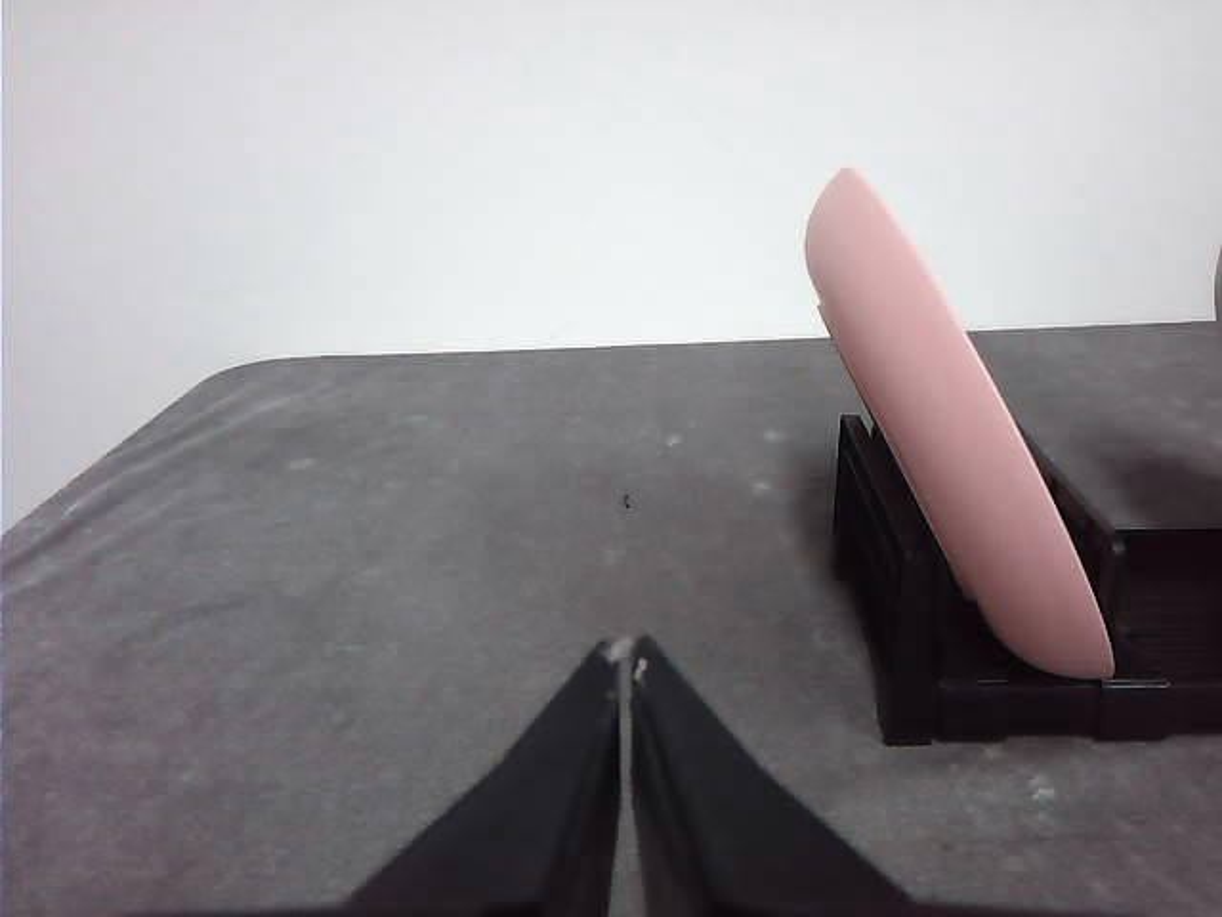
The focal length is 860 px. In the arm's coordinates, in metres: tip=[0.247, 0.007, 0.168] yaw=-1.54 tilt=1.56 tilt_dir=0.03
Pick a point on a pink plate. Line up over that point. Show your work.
Pink plate: pixel (953, 440)
Where the gripper would land: below the image
Error right in the image ≈ 0.085 m
Error up in the image ≈ 0.111 m
Image right, in the arm's axes = (cos(yaw), sin(yaw)) = (cos(-1.54), sin(-1.54)) = (0.031, -1.000)
Image up, in the arm's axes = (-sin(yaw), cos(yaw)) = (1.000, 0.031)
Move = error right × image right + error up × image up = 0.085 × (0.031, -1.000) + 0.111 × (1.000, 0.031) = (0.114, -0.082) m
Goal = tip + move = (0.247, 0.007) + (0.114, -0.082) = (0.361, -0.075) m
Distance to move = √(0.114² + (-0.082)²) = 0.140 m
Already lined up (within 0.02 m)? 0.140 ≥ 0.02, so no
